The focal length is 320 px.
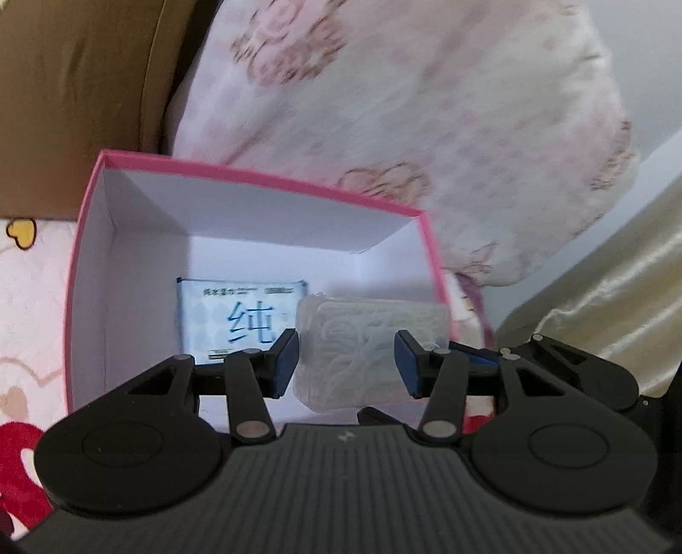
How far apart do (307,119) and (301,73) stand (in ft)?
0.127

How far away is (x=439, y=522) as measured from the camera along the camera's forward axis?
0.037 metres

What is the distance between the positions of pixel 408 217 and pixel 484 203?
10.5 centimetres

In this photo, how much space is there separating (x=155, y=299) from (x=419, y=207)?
0.908 feet

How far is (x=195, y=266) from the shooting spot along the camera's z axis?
0.899ft

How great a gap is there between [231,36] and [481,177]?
269 millimetres

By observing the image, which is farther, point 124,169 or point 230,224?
point 230,224

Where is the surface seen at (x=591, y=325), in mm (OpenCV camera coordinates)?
(536, 132, 521)

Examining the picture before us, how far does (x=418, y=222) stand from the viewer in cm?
31.3

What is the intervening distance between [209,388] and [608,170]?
0.498 m

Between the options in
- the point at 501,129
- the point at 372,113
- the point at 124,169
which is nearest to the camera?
the point at 124,169

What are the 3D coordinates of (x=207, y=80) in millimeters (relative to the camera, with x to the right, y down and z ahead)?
(-98, -132, 183)

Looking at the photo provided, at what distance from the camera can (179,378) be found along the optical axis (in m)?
0.076

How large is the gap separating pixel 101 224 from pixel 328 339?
0.193 meters

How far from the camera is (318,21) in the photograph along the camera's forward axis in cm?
15.0

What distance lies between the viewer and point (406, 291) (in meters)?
0.323

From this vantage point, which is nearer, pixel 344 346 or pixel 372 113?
pixel 344 346

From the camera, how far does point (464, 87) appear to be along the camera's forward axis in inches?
8.26

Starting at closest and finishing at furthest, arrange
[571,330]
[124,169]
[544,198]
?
[124,169]
[544,198]
[571,330]

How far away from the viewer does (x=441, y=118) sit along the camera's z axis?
0.770 feet

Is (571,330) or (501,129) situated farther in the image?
(571,330)

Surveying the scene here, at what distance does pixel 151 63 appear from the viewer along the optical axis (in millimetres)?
146

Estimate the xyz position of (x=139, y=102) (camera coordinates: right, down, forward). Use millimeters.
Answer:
(-142, -113, 164)
